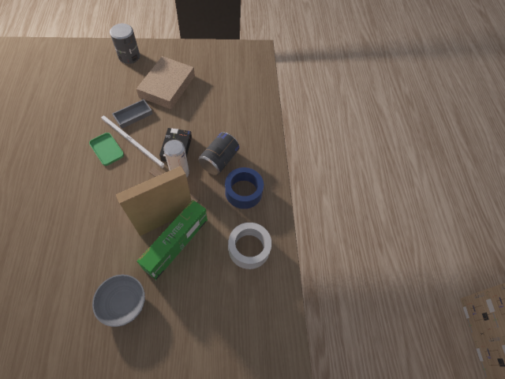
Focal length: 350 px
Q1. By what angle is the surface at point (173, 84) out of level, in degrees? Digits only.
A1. 0

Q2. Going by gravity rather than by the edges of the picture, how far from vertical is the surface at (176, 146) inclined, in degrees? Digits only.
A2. 89

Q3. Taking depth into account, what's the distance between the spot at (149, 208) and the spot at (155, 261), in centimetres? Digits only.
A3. 12.7

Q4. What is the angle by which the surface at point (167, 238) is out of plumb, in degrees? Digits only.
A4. 90

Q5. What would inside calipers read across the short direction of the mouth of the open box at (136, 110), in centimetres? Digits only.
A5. 4.8

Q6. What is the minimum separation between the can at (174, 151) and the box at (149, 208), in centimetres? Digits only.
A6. 7.5

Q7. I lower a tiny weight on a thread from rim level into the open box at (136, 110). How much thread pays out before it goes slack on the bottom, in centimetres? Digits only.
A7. 1.6

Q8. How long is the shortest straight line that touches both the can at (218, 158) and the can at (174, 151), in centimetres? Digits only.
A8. 3.3

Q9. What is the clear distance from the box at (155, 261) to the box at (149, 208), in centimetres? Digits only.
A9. 0.7

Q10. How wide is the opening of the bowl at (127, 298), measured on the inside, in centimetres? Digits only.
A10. 11.1

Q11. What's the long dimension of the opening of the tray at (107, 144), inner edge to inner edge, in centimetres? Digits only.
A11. 9.9

